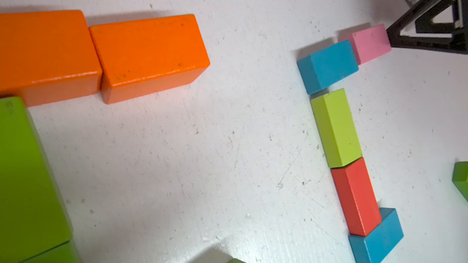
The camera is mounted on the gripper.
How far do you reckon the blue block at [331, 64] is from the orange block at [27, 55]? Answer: roughly 0.214 m
